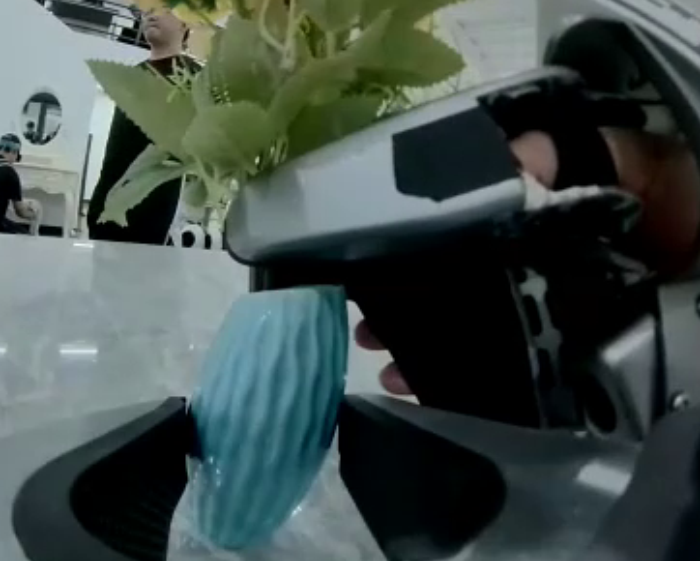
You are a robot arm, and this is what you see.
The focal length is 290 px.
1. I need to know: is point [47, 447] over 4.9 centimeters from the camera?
Yes.
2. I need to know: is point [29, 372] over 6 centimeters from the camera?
Yes.
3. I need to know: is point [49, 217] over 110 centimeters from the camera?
Yes.
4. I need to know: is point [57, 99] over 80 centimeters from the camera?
Yes.
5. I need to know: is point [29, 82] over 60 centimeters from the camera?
Yes.
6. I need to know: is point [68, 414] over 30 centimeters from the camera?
No.
